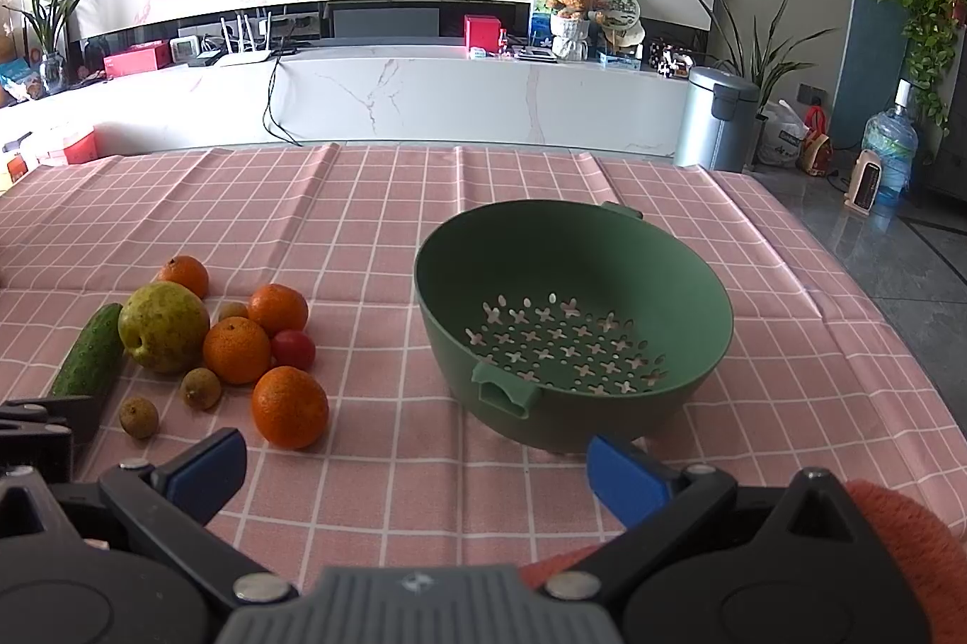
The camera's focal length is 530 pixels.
Question: The orange at (291, 405) — how wide is it in reality?
Answer: About 1.8 inches across.

Question: Which has the larger depth value, the colander at (570, 321) or the small brown round fruit at (137, 411)?
Answer: Probably the colander.

Question: Need depth of the cucumber at (90, 366) from the camera.
Answer: It's about 11.7 inches away.

